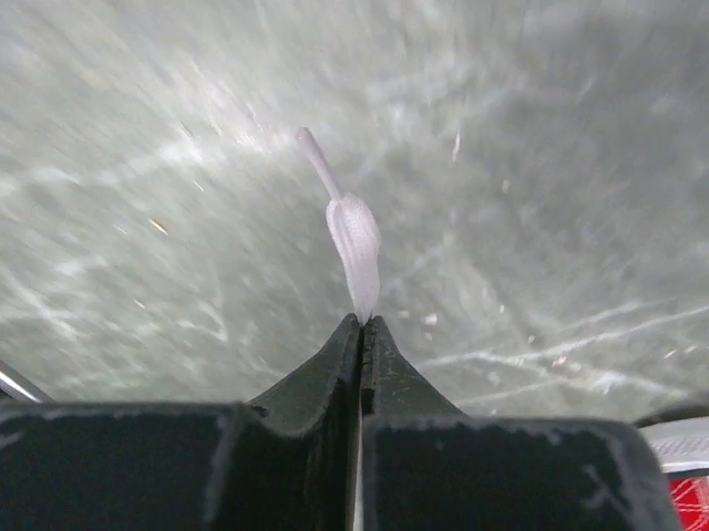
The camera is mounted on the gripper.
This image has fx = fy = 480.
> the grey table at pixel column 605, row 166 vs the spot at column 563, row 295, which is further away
The spot at column 563, row 295.
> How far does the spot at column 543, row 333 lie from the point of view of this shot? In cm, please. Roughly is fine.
22 cm.
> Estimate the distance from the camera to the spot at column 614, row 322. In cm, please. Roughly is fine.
21 cm.
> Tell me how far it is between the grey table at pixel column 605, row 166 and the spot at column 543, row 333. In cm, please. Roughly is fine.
8 cm.
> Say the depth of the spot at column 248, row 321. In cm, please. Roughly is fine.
24 cm.
